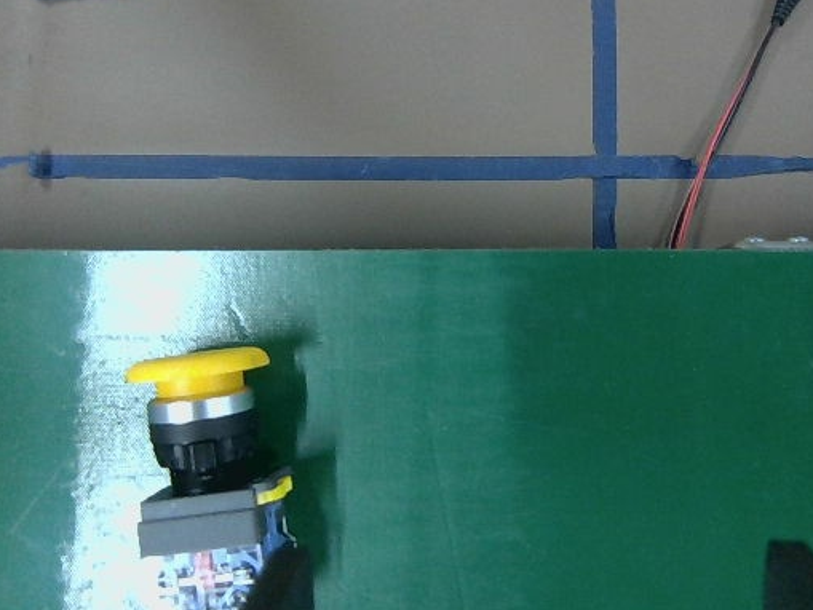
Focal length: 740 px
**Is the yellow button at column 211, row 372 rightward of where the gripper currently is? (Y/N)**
N.

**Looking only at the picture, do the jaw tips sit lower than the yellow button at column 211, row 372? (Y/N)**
Y.

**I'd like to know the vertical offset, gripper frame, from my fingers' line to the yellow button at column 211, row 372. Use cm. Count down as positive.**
-2.9

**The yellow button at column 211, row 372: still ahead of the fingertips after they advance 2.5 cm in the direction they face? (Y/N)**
Y.

